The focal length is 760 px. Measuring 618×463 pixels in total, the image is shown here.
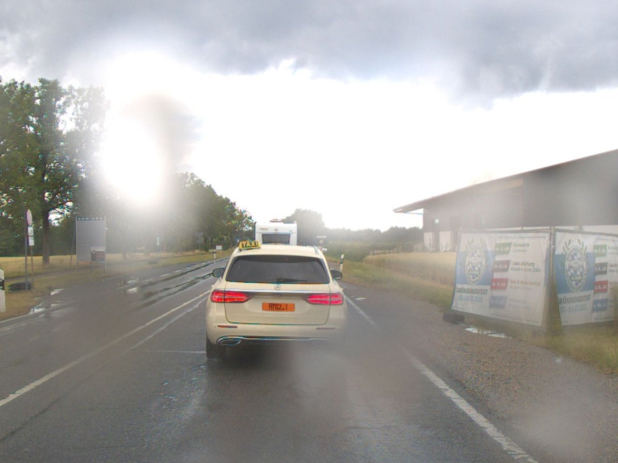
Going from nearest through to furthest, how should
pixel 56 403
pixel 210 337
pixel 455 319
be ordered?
1. pixel 56 403
2. pixel 210 337
3. pixel 455 319

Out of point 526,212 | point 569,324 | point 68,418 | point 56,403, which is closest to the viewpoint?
point 68,418

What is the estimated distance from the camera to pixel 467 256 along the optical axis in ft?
55.3

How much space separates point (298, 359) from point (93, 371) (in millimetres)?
2462

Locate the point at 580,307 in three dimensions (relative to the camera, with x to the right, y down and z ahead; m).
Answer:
(5.11, 1.38, 14.40)

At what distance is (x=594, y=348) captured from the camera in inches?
447

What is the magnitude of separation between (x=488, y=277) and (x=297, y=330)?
8.10 m

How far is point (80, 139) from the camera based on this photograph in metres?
55.2

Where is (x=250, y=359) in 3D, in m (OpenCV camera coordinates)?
(-0.68, 1.42, 8.86)

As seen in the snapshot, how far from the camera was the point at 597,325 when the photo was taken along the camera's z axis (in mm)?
15698

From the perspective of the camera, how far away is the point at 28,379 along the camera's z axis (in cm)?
867

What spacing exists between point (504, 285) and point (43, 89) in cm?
4667

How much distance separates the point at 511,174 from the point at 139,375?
2791 inches

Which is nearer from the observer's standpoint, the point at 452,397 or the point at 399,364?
the point at 452,397

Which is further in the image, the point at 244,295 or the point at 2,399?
the point at 244,295

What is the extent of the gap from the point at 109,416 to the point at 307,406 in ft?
8.93

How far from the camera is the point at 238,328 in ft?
29.0

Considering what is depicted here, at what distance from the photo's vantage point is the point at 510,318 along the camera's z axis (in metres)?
15.0

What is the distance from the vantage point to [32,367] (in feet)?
30.7

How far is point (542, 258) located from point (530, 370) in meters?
4.52

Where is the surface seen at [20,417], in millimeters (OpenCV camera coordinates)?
(-2518, 1541, 6569)

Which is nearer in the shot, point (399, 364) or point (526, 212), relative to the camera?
point (399, 364)

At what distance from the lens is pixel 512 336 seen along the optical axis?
15328mm
